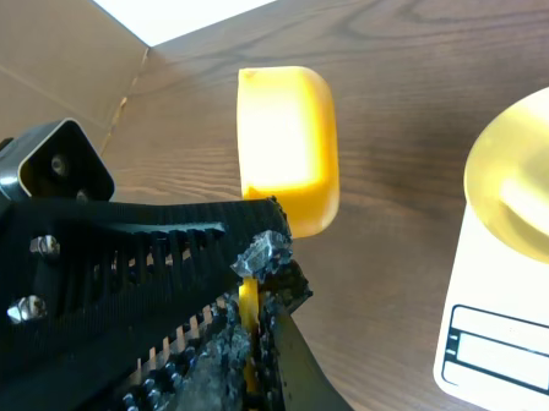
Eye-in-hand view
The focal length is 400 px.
<question>What's farther from the viewpoint: pixel column 71, row 388 or pixel column 253, row 50?</question>
<answer>pixel column 253, row 50</answer>
<question>How much distance lies between pixel column 5, row 338 and pixel column 71, row 388, point to point? Give it in millimeters. A rough figure will do.</question>
<answer>approx 16 mm</answer>
<question>Is the distance from the camera to pixel column 96, row 181 greater than the distance to pixel column 5, row 338? Reply YES or NO.</question>
<answer>YES</answer>
<question>Estimate how far from the lens pixel column 484, row 301 is. Give it in millimeters. A rough figure will do.</question>
<answer>290 mm.</answer>
<question>Based on this photo, what's the distance between pixel column 484, row 301 and pixel column 253, row 50? Give it in millimeters. A rough figure will do.</question>
<answer>Straight line: 485 mm.</answer>
<question>Estimate the distance from the camera to pixel column 184, row 36. Give it in millimeters. A rough figure will do.</question>
<answer>I'd say 785 mm.</answer>
<question>How far is pixel column 501, row 129 from where the picture was taken? Give it in millimeters. A rough figure will do.</question>
<answer>Roughly 272 mm from the viewpoint.</answer>
